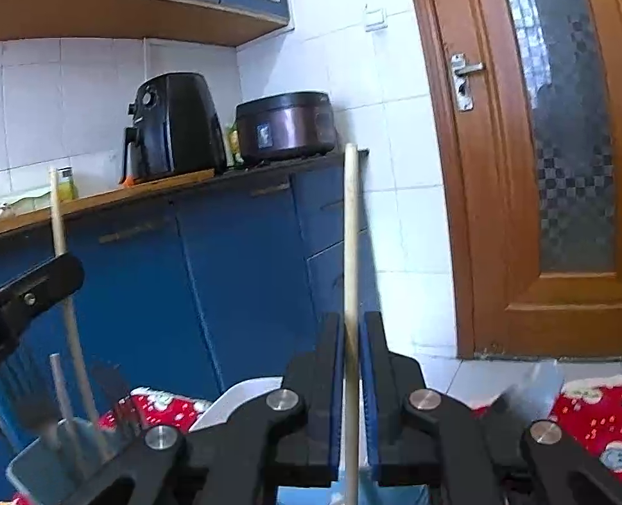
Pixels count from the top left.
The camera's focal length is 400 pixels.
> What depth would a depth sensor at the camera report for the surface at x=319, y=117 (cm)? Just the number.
114.9
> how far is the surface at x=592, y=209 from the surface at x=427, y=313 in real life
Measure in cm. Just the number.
69.3
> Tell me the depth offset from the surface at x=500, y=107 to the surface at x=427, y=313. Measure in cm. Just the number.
36.0
